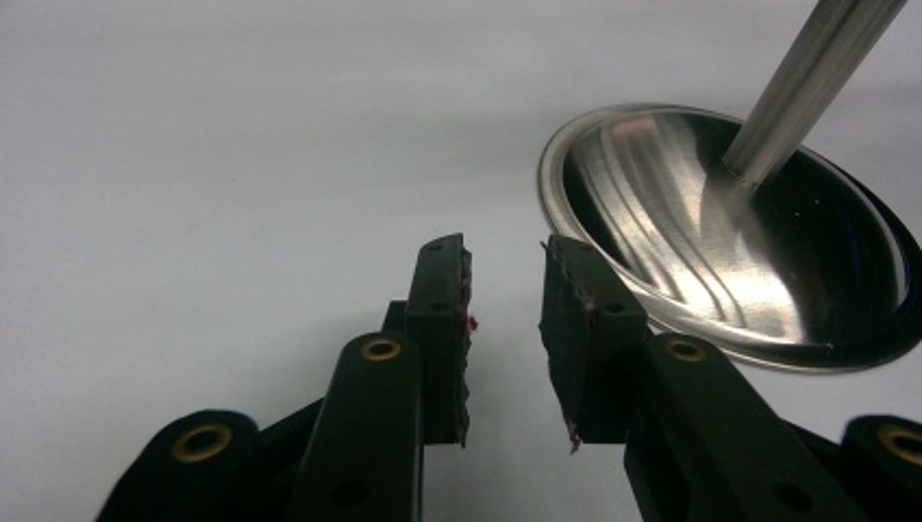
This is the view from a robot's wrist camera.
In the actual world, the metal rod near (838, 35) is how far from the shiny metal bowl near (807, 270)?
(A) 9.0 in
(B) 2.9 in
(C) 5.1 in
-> B
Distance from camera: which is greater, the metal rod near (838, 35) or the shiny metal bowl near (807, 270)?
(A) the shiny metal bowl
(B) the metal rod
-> A
